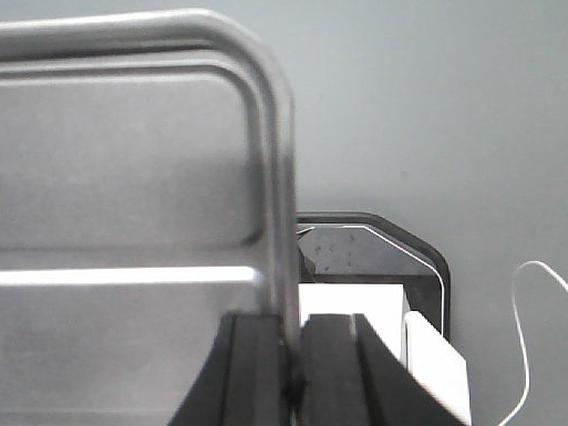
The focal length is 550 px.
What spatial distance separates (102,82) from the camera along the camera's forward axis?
0.126 meters

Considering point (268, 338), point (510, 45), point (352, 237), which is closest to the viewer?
point (268, 338)

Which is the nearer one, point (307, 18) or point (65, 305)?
point (65, 305)

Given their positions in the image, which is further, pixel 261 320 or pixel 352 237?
pixel 352 237

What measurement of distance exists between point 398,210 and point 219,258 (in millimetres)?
835

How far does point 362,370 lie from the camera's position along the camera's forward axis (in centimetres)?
10.2

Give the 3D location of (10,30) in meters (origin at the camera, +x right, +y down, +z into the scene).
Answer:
(-0.062, -0.042, 0.126)

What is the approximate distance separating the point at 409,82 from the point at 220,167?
83.4 centimetres

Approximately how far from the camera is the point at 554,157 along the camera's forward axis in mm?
914

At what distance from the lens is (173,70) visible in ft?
0.413

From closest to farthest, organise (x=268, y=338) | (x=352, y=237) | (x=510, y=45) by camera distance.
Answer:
1. (x=268, y=338)
2. (x=510, y=45)
3. (x=352, y=237)

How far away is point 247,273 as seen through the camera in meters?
0.135

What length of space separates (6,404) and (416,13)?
90.1cm

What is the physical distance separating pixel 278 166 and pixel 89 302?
55 millimetres

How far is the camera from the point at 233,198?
0.416ft

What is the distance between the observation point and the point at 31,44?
128mm

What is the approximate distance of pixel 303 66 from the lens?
3.960 ft

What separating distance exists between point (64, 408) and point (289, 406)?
6.7 cm

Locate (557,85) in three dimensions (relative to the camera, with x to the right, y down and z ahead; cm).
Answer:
(43.6, -20.4, 87.6)

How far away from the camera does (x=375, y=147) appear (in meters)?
0.921

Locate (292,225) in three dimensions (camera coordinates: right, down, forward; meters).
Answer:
(0.002, 0.003, 0.135)

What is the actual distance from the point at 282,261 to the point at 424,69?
0.832 meters
